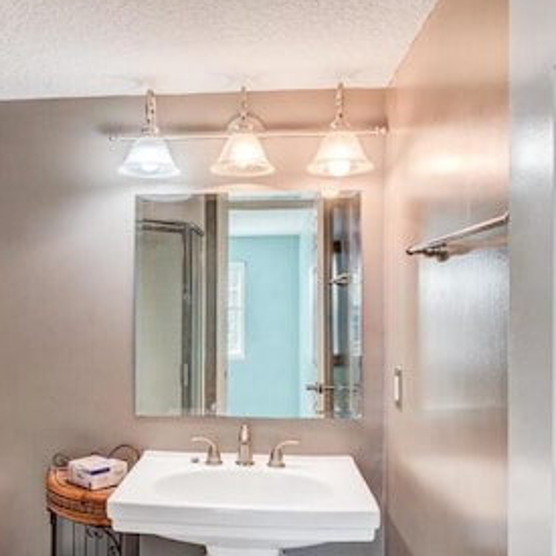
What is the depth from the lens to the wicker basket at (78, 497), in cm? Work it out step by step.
Edges: (45, 491), (112, 491)
Physical span across the line of sight ≈ 21.6 cm
Span in the image = 112 - 45 = 67 px
Focal length ≈ 640 px
Distance = focal length × physical span / span in the image = 640 × 21.6 / 67 = 206.3 cm
